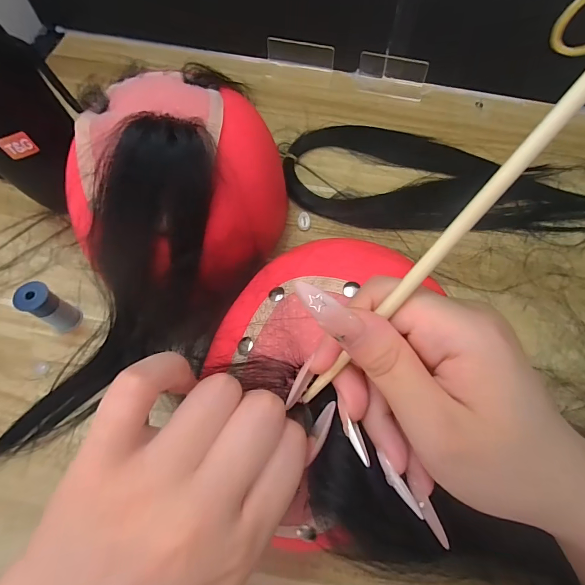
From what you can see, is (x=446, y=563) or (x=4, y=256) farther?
(x=4, y=256)

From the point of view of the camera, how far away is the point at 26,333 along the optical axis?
0.316 m

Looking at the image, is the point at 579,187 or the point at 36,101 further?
the point at 579,187

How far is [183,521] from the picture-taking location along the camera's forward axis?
0.435 feet

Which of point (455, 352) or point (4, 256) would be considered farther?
point (4, 256)

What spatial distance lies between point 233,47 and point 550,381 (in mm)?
643

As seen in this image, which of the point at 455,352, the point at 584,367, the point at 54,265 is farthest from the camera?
the point at 54,265

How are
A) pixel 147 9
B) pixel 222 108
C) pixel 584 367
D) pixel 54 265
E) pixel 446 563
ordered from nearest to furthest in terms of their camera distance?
pixel 446 563 → pixel 222 108 → pixel 584 367 → pixel 54 265 → pixel 147 9

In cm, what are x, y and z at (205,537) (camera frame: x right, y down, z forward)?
(-2.8, 8.0, 13.4)

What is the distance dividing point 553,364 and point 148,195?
0.331 meters

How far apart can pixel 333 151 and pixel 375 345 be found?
308 mm

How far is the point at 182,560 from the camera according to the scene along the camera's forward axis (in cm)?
13.2

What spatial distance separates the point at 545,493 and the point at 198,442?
123 millimetres

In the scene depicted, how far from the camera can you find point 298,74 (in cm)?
44.4

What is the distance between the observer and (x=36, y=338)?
0.315 metres

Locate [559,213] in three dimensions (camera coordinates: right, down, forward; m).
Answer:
(0.275, -0.082, 0.358)

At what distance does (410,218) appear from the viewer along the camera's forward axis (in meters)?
0.366

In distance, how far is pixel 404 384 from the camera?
0.443ft

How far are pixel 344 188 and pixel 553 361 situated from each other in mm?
241

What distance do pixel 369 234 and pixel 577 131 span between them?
293 mm

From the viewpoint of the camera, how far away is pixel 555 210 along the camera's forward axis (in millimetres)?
358

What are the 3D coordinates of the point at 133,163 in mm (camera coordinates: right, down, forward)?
(-98, -81, 237)

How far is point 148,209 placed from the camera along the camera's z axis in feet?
0.806
